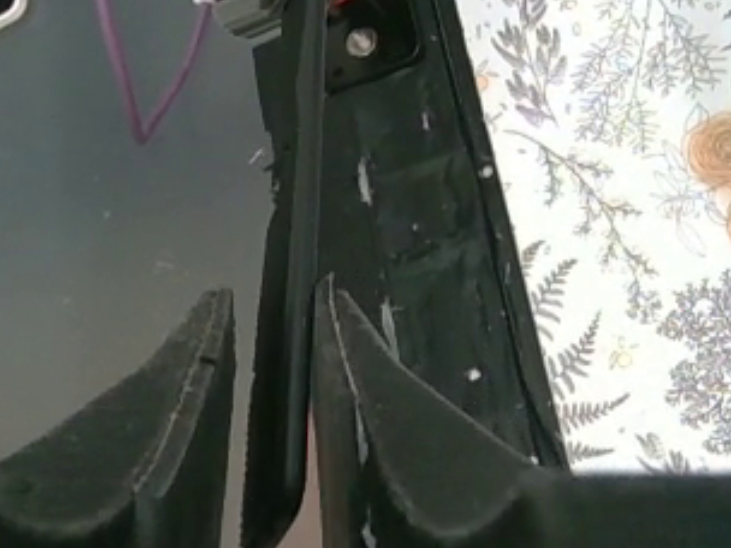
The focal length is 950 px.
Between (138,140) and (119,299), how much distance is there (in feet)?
0.367

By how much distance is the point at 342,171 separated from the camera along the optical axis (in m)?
0.566

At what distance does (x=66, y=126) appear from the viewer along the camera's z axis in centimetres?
67.3

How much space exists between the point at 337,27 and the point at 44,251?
26.1cm

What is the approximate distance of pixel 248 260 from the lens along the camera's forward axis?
22.88 inches

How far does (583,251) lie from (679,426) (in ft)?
0.316

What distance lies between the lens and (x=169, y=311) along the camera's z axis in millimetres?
598

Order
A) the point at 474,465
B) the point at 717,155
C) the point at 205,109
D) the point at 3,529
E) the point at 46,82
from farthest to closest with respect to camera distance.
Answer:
the point at 46,82, the point at 205,109, the point at 717,155, the point at 474,465, the point at 3,529

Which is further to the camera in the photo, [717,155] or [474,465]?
[717,155]

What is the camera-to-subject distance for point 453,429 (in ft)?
0.300

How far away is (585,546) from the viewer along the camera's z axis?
0.034 m

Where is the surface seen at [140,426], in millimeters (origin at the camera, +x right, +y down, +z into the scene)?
(-21, 14, 89)

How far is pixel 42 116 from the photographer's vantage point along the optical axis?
0.687m

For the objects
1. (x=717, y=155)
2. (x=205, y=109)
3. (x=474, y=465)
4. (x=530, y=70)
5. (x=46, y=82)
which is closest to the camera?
(x=474, y=465)

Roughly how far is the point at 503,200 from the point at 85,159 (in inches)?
12.13

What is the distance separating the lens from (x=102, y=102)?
66.4 cm

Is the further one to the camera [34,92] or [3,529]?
[34,92]

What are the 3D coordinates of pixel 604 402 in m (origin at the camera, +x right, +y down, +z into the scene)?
(0.115, 0.061, 0.478)

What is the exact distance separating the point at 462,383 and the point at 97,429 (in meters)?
0.434

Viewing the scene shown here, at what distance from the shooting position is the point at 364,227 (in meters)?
0.553

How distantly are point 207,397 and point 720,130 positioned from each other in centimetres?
43.9

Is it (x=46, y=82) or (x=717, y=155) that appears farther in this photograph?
(x=46, y=82)

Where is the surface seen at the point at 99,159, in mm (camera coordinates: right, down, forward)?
(-188, -81, 652)
